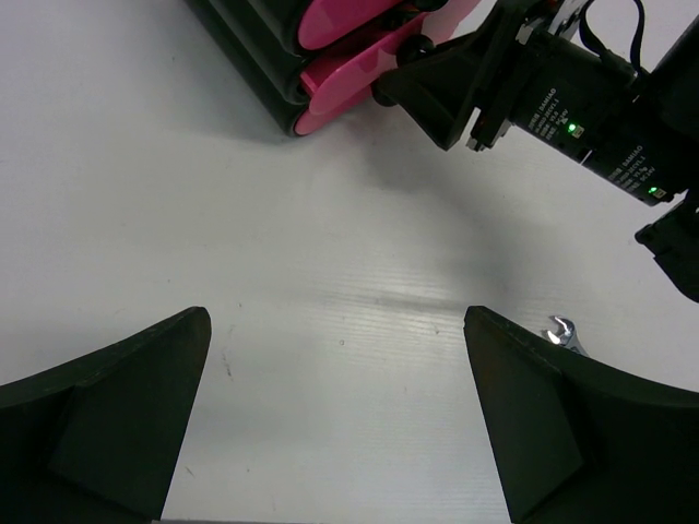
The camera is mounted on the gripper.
(1) Camera-wise, the point at (535, 259) or the point at (110, 323), which is closer?
Solution: The point at (110, 323).
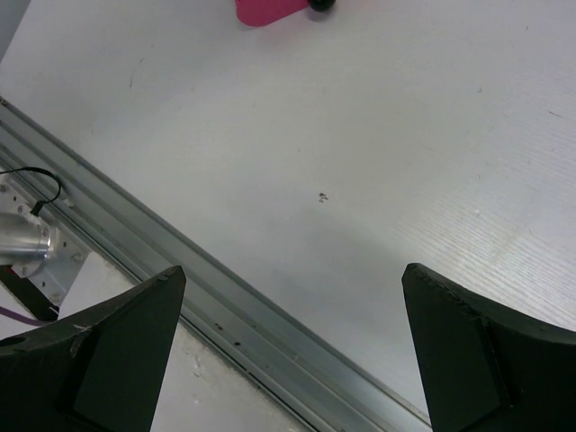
(2) Camera-wise, the point at (339, 78) or the point at (55, 171), which is closer?
Solution: The point at (339, 78).
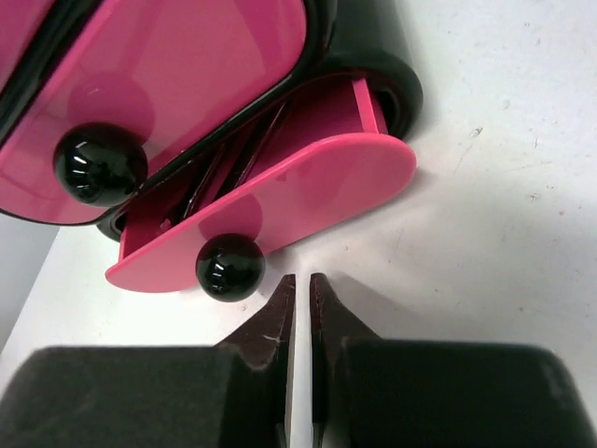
(3) Camera-wise, the point at (373, 147) or the point at (145, 405), which is closer?
Solution: The point at (145, 405).
